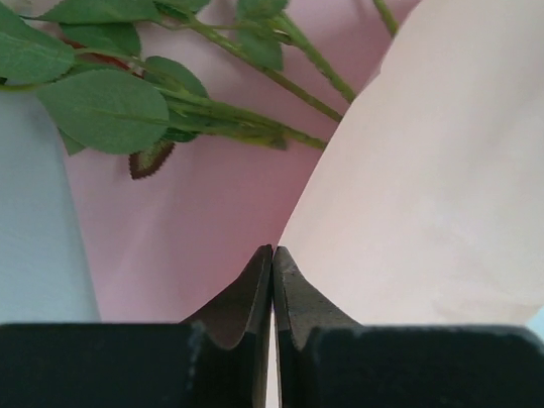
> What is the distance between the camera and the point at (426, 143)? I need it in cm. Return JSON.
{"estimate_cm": 23.8}
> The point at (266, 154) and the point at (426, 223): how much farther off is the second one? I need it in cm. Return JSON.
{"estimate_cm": 3.5}
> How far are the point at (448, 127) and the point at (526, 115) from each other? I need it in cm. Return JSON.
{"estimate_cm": 5.8}
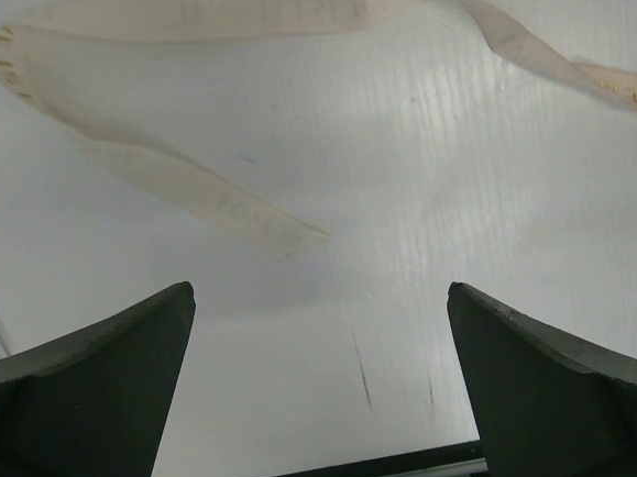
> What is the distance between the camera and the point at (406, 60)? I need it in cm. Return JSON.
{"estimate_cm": 21.3}
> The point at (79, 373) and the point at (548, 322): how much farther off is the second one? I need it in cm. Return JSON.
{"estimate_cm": 17.9}
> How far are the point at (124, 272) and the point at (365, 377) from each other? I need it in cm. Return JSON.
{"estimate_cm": 16.0}
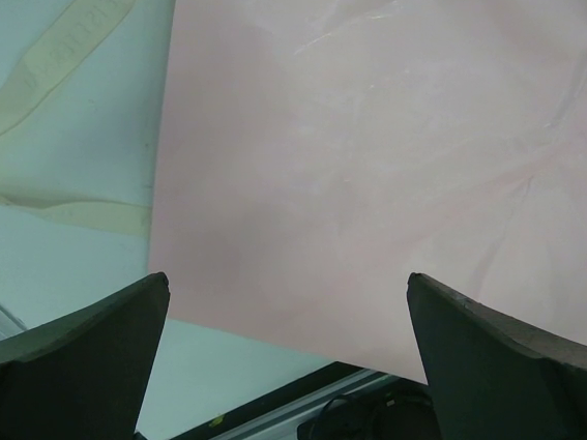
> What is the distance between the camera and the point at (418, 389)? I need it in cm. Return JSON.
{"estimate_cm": 36.9}
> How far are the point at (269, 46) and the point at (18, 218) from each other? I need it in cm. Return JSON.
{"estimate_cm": 22.5}
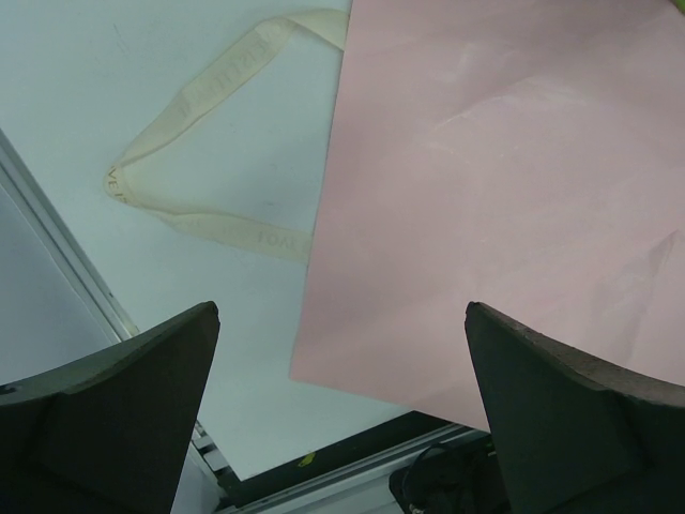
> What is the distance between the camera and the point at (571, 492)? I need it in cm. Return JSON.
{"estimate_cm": 8.0}
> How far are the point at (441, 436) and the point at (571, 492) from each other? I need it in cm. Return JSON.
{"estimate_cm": 31.2}
